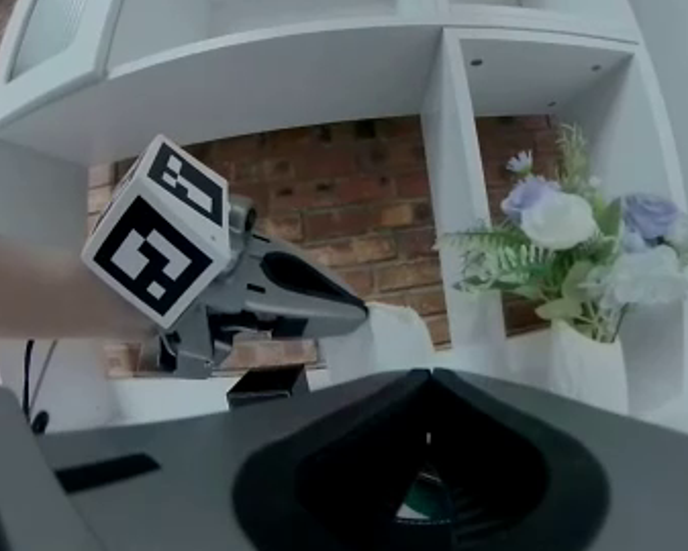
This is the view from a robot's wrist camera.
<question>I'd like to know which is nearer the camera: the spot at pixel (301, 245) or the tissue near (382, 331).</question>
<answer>the tissue near (382, 331)</answer>
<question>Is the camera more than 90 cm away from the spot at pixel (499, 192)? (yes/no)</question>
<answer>no</answer>
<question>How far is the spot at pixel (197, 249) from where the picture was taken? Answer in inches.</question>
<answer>about 6.1 in</answer>
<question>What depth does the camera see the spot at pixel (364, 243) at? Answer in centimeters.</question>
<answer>about 57.9 cm</answer>
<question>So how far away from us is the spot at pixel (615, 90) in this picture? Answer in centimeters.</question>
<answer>about 26.6 cm</answer>
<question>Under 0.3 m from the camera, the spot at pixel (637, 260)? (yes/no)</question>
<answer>yes</answer>
